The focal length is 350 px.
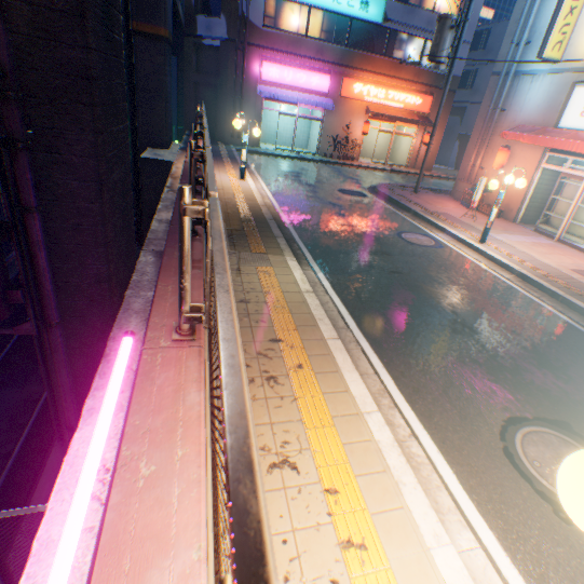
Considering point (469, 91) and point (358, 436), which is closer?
point (358, 436)

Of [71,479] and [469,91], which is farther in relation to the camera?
[469,91]

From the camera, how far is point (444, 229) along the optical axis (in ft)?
38.9

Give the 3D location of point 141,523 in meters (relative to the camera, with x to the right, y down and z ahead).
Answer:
(-0.74, 1.14, 1.80)

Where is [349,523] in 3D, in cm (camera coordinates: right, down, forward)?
(48, 189, 288)

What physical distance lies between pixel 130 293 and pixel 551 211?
1692cm

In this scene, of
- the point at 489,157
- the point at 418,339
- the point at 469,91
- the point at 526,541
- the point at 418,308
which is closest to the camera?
the point at 526,541

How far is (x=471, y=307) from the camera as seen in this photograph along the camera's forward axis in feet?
23.4

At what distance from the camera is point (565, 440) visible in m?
4.22

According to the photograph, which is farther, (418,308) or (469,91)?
(469,91)

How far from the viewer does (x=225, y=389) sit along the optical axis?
0.94 m

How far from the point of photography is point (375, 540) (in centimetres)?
279

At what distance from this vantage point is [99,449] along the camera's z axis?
92.7 inches

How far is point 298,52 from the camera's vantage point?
21024 mm

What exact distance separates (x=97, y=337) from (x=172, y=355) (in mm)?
5744

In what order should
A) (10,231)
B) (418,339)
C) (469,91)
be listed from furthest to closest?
(469,91), (418,339), (10,231)

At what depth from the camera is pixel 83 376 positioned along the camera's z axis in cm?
807

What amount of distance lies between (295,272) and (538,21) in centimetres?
1562

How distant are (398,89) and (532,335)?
23362mm

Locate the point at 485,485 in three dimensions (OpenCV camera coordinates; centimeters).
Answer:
(203, 201, 357)

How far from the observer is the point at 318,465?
331 cm

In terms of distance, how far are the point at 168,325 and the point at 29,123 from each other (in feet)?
15.7

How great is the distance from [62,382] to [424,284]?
7361 mm
